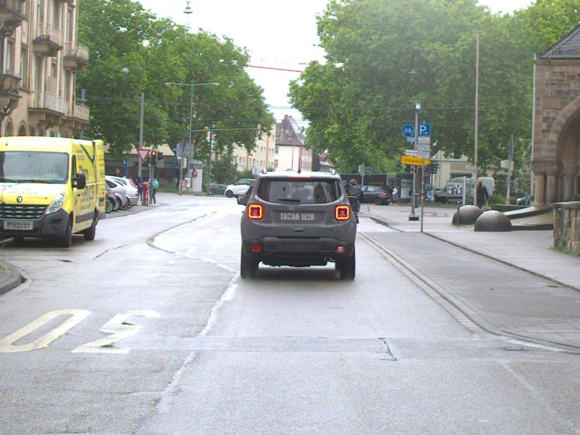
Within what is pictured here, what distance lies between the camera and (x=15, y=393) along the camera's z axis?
10.7 m

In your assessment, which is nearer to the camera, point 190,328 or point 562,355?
point 562,355

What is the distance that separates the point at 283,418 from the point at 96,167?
25.8 m

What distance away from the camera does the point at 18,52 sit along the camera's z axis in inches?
2775

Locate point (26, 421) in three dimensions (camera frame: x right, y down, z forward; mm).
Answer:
(-1666, 1281, 9464)

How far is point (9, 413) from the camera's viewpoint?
9736 mm

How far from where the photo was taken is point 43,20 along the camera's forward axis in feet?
252

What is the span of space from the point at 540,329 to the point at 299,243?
22.6ft

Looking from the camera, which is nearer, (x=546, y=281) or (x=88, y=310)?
(x=88, y=310)

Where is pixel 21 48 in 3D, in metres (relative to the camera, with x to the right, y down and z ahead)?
(-13.06, -8.20, 72.65)

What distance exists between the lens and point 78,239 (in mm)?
32085

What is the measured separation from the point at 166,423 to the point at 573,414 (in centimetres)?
263

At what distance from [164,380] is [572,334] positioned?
536 centimetres

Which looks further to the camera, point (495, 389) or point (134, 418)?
point (495, 389)

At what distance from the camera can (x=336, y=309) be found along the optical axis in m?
18.0

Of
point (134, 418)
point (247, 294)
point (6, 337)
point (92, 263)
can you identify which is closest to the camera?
point (134, 418)

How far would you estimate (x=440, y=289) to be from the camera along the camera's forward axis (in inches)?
850

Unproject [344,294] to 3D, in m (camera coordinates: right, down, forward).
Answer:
(0.75, 1.04, 20.30)

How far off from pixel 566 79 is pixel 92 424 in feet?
179

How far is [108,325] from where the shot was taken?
1595cm

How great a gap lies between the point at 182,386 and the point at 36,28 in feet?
216

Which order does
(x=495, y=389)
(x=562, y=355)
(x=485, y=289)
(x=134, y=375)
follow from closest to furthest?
(x=495, y=389) < (x=134, y=375) < (x=562, y=355) < (x=485, y=289)

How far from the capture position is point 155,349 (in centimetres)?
1392
